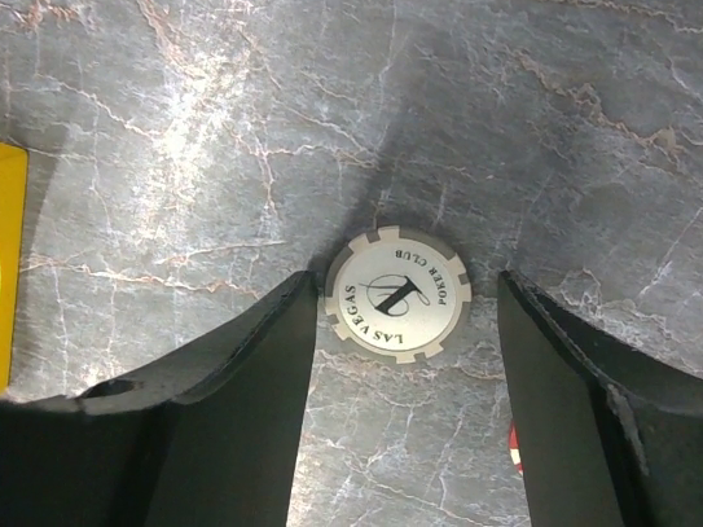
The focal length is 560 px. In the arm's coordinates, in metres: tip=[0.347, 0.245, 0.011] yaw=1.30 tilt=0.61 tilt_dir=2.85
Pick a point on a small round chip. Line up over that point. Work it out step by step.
Small round chip: at (398, 290)
Going straight down, the gripper lands at: (408, 282)
Error right in the image ≈ -0.003 m
Error up in the image ≈ -0.002 m
Image right, in the arm's axes = (cos(yaw), sin(yaw)) = (cos(1.30), sin(1.30)) = (0.267, 0.964)
Image up, in the arm's axes = (-sin(yaw), cos(yaw)) = (-0.964, 0.267)
Move = error right × image right + error up × image up = -0.003 × (0.267, 0.964) + (-0.002) × (-0.964, 0.267) = (0.001, -0.003) m
Target = tip + move = (0.347, 0.245) + (0.001, -0.003) = (0.348, 0.242) m
Distance to move = √(0.001² + (-0.003)²) = 0.003 m
Lined up to begin with (within 0.02 m)? 0.003 < 0.02, so yes
